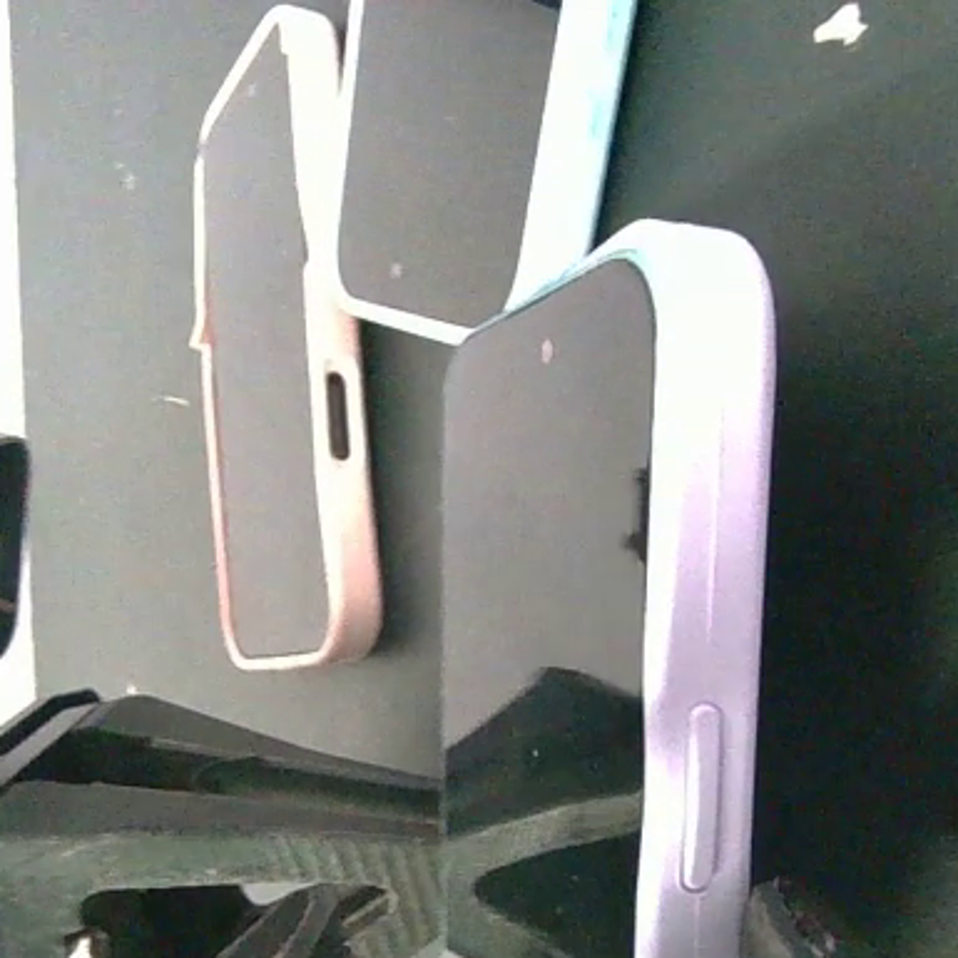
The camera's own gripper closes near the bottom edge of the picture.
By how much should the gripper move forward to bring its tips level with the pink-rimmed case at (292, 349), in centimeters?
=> 15.1 centimeters
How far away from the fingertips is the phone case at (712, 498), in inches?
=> 1.8 inches
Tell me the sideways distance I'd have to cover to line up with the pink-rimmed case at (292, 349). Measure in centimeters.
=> 5.7 centimeters left
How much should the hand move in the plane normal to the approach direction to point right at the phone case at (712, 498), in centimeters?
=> 1.5 centimeters right, 4.2 centimeters up
